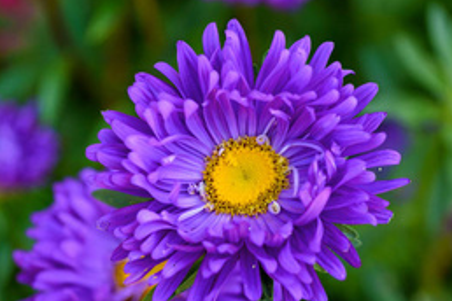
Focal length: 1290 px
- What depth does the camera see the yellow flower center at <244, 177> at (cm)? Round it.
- 30 cm
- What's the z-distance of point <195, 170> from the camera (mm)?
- 293 mm
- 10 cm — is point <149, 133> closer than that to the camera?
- nope
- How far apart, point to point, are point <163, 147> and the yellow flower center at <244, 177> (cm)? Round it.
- 3 cm
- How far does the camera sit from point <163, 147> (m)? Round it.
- 0.27 m
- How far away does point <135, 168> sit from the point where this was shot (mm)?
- 265 mm
